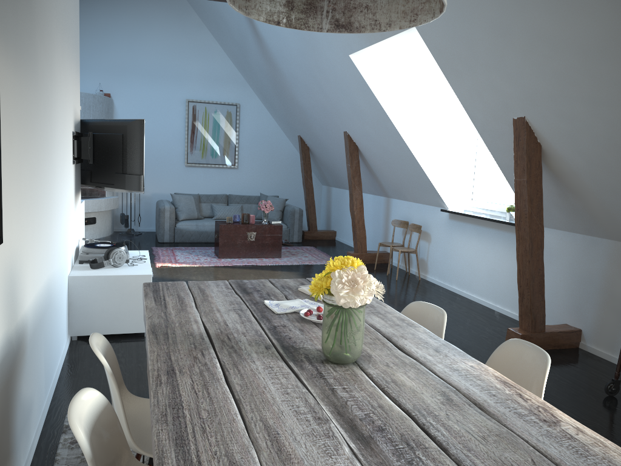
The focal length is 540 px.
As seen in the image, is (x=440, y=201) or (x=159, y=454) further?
(x=440, y=201)

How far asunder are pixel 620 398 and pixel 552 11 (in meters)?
2.51

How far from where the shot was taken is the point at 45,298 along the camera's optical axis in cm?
296

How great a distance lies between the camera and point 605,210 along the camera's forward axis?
13.4 ft

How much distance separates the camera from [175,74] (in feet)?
31.4

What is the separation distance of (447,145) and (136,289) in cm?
393

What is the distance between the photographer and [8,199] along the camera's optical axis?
6.78 feet

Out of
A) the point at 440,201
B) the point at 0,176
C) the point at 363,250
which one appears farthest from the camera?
the point at 363,250

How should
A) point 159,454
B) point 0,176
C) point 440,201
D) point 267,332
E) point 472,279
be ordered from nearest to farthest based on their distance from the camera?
point 159,454
point 0,176
point 267,332
point 472,279
point 440,201

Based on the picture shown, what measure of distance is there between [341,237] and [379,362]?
792cm

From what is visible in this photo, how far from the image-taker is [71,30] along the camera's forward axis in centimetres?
416

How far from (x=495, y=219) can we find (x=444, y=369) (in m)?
3.94

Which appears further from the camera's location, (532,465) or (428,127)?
(428,127)

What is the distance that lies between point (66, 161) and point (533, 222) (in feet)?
11.7

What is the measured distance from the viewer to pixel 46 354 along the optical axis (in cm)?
303

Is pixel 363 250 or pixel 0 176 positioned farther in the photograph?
pixel 363 250

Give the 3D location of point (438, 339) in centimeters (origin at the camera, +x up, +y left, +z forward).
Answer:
(-42, -51, 214)

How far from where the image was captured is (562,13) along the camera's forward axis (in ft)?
10.3

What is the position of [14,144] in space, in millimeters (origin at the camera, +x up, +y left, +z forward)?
(357, 1198, 2179)

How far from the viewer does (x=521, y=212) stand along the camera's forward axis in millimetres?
4262

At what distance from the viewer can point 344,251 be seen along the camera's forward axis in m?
8.74

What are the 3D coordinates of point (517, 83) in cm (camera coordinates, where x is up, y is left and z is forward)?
(108, -149, 388)

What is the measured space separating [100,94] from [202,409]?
336 inches
